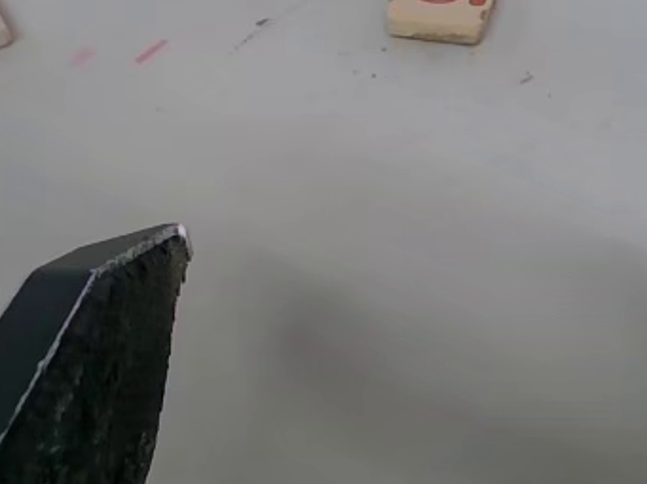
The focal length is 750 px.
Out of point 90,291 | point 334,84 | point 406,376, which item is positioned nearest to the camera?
point 90,291

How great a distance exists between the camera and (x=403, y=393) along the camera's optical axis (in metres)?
0.117

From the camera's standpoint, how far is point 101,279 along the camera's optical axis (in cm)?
7.5

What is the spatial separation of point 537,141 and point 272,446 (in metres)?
0.086

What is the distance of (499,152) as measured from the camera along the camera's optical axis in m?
0.154

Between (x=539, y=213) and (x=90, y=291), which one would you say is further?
(x=539, y=213)

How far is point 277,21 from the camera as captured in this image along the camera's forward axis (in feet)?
0.656

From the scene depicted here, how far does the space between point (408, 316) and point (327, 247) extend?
2.2 centimetres

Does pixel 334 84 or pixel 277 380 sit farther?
pixel 334 84

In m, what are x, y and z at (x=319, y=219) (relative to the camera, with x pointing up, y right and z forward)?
(0.005, -0.001, 0.146)

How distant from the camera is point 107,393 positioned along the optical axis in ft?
0.246

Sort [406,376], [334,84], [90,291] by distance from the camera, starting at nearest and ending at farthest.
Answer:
[90,291] < [406,376] < [334,84]

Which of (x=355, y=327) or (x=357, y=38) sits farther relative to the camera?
(x=357, y=38)

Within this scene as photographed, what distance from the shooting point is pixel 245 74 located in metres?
0.184

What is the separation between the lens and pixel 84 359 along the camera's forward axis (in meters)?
0.071

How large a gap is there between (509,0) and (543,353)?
116 mm

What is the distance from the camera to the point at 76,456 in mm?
68

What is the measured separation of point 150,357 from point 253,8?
0.465 feet

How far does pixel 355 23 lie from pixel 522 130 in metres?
0.061

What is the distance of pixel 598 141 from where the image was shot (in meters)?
0.153

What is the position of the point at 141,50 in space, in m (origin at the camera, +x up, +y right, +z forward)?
(0.051, -0.048, 0.198)

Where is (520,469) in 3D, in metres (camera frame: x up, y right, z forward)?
(-0.032, 0.028, 0.105)
